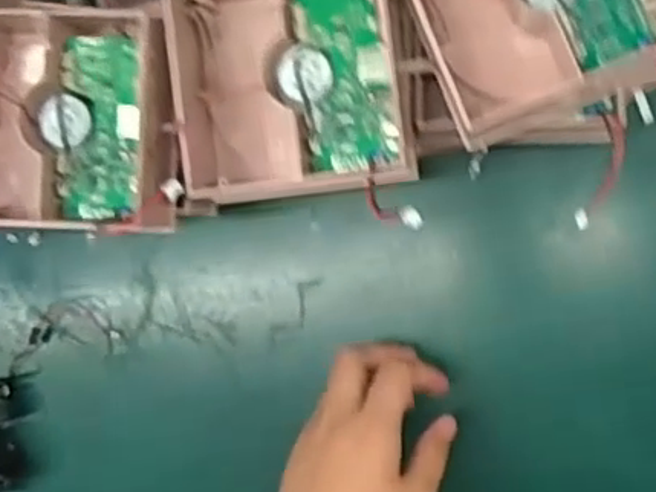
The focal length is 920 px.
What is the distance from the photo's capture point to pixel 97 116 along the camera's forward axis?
17.04 inches

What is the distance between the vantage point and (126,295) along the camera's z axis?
22.57 inches

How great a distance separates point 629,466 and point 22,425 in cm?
39.6

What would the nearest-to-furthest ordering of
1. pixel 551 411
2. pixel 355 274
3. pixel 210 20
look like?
pixel 210 20
pixel 355 274
pixel 551 411

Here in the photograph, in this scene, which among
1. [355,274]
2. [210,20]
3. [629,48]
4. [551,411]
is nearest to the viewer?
[629,48]

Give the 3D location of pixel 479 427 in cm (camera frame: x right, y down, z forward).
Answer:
(10.0, 11.8, 59.8)

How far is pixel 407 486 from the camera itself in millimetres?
446

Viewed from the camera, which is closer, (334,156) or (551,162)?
(334,156)

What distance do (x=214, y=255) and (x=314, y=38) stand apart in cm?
18.5

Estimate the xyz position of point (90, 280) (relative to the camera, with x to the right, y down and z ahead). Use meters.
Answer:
(-0.145, 0.021, 0.574)

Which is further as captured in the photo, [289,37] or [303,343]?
[303,343]

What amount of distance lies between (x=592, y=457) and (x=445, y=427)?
18.5 cm

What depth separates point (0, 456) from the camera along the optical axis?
22.79 inches

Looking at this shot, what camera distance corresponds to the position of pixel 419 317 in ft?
1.905

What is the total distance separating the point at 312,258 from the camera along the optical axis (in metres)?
0.552

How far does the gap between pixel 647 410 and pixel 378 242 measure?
23.1cm

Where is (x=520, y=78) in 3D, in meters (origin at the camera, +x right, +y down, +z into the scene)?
(0.094, -0.081, 0.436)

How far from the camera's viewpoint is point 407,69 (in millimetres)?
439

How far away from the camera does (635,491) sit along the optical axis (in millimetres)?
611

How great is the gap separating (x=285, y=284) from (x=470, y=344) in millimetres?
133

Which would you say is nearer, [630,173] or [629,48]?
[629,48]

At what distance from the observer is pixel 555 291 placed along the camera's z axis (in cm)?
62.5

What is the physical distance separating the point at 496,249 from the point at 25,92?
12.58 inches
